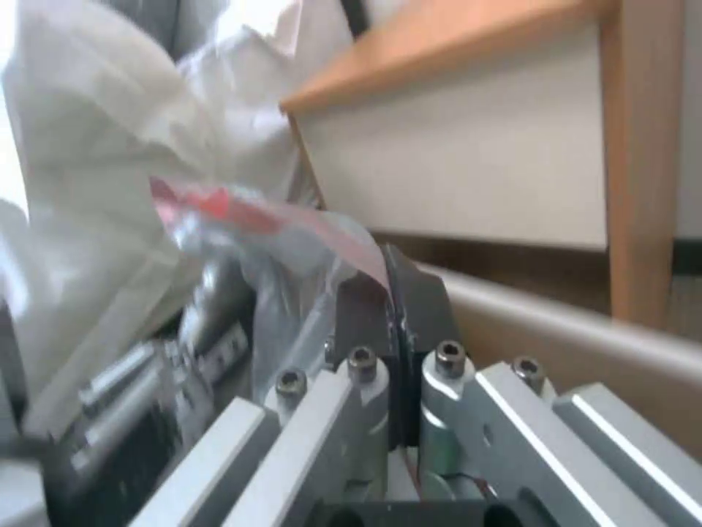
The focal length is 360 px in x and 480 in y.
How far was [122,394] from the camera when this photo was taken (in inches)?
7.07

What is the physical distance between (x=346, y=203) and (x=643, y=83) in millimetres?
343

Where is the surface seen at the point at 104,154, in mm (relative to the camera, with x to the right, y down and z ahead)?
(-259, -87, 370)

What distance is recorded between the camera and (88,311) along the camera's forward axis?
1.246 feet

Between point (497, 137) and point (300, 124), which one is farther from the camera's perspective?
point (300, 124)

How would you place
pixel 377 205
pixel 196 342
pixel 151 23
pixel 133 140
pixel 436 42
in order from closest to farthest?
1. pixel 196 342
2. pixel 436 42
3. pixel 133 140
4. pixel 377 205
5. pixel 151 23

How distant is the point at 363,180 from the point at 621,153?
281 millimetres

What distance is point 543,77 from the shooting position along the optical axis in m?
0.277

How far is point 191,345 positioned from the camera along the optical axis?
0.614ft

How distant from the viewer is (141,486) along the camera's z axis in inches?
7.19

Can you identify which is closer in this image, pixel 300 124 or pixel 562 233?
pixel 562 233

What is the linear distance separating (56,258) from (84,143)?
91mm

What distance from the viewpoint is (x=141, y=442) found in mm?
179

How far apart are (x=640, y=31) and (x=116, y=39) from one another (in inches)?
19.02

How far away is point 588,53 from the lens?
25.1cm

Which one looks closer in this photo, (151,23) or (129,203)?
(129,203)

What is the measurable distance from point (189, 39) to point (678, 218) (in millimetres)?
853

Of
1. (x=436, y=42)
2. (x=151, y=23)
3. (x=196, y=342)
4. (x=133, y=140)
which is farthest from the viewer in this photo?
(x=151, y=23)

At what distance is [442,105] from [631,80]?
0.147 meters

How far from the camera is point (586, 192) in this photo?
11.74 inches

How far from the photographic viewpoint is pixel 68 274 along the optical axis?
1.184 ft

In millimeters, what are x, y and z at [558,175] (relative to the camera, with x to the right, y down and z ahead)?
(180, -59, 307)

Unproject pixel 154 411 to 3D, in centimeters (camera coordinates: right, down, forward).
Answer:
(-10.1, 5.7, 18.2)
